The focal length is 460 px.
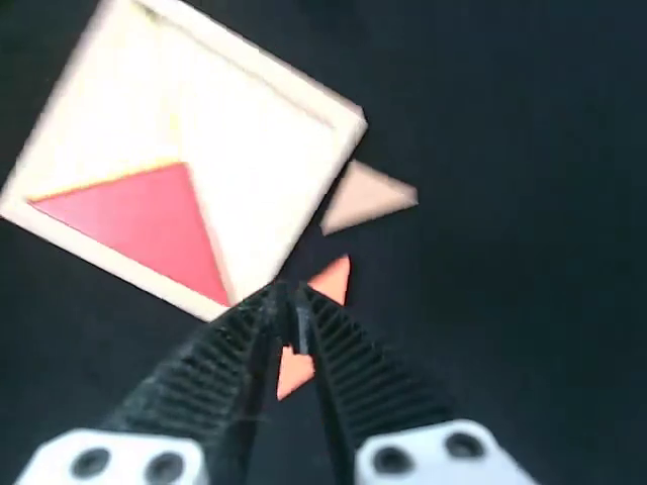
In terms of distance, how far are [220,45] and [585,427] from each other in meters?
0.266

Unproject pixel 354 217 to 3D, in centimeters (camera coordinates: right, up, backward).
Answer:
(1.7, 0.8, -21.9)

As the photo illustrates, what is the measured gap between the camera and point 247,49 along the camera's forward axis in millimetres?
201

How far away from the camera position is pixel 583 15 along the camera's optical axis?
22.1cm

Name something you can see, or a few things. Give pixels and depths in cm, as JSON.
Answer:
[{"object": "tray", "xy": [339, 110], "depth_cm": 21.0}, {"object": "pale pink triangle", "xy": [369, 195], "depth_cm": 21.8}]

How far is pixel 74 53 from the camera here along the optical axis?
0.198m

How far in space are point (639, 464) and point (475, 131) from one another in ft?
0.683

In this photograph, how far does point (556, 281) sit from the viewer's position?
23.4 cm

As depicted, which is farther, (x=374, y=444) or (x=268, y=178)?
(x=268, y=178)

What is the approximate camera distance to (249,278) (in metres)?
0.212

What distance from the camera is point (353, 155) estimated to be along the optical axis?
0.708 feet

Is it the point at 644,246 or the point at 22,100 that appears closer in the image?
the point at 22,100

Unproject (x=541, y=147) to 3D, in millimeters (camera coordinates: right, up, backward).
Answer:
(109, 43, -225)

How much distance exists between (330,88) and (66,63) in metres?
0.115

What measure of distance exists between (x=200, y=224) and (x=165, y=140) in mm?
40

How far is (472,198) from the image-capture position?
0.224 metres

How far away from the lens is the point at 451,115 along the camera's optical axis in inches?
8.62
